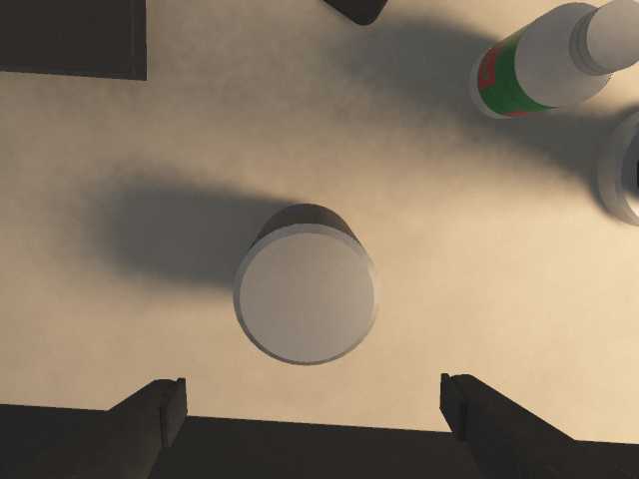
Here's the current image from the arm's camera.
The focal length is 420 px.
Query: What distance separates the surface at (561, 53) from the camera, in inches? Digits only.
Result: 8.1
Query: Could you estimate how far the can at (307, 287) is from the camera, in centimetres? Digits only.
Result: 20.6
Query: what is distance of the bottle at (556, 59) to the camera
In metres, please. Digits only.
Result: 0.209
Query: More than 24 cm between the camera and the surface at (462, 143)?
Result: yes
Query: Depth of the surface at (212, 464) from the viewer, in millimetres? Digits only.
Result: 1235
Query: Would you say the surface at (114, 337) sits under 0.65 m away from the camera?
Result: yes
